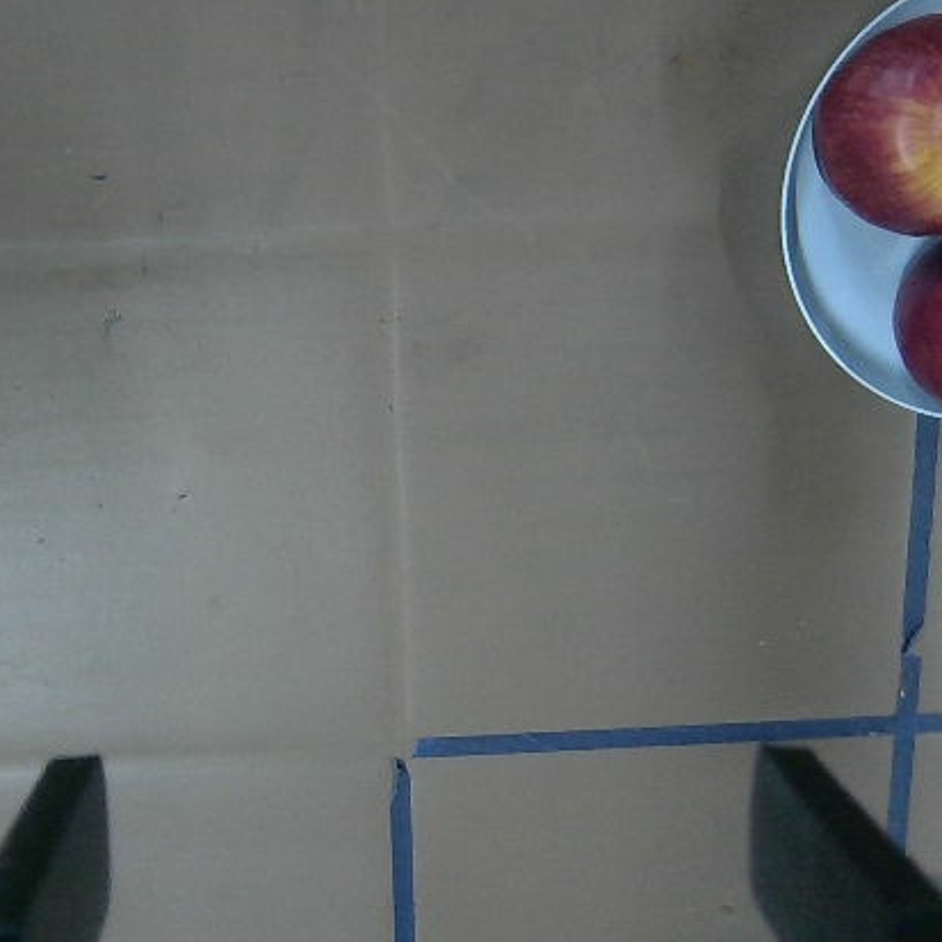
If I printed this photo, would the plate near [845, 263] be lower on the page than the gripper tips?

No

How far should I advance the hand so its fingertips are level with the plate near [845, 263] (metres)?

About 0.286 m

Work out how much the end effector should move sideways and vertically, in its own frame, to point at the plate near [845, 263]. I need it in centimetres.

Right by 19.1 cm / up by 8.4 cm

